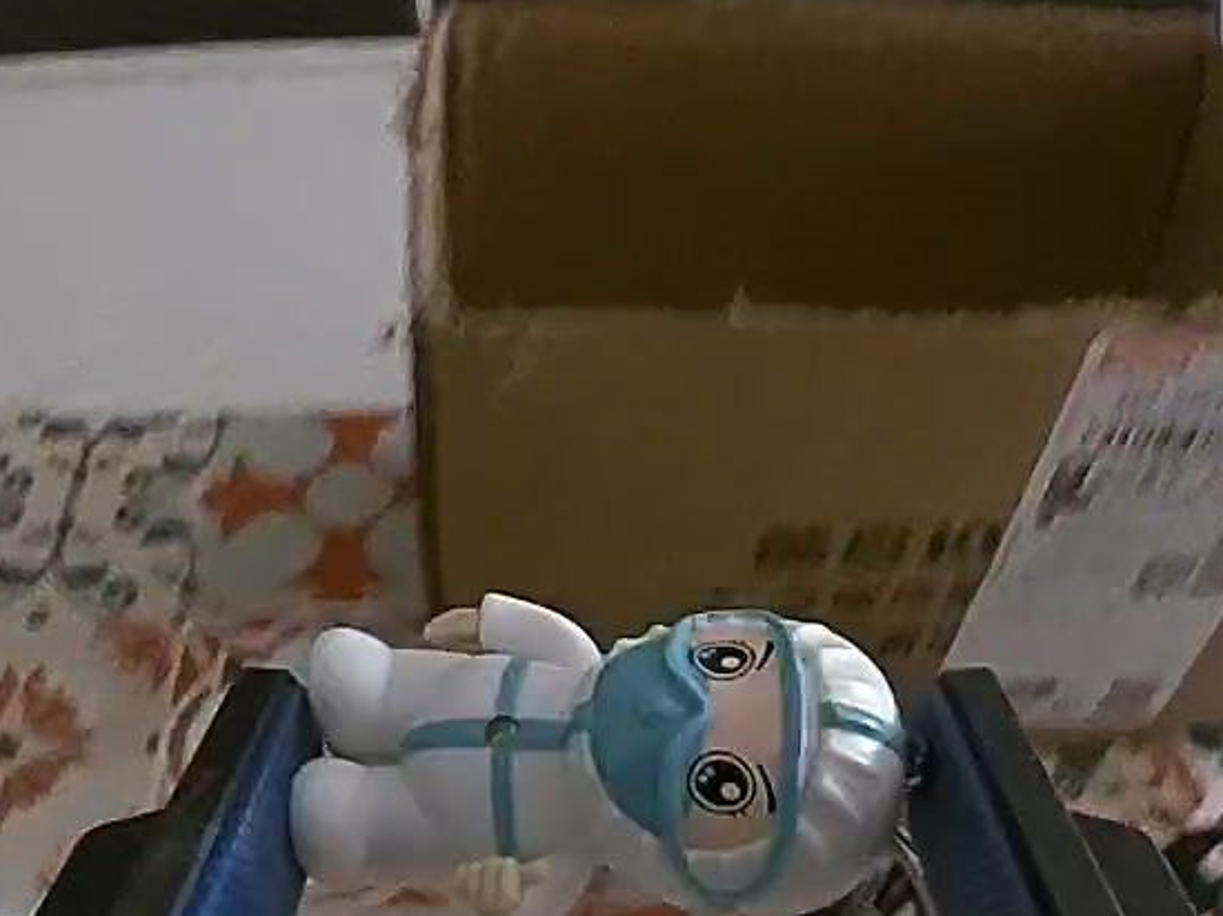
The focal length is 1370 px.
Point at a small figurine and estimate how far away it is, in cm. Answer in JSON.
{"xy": [732, 754], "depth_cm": 10.3}
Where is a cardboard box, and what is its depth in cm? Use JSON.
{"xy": [1017, 343], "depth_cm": 25.7}
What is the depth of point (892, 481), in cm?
27.7
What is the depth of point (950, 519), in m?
0.286
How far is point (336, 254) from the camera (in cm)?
54.1
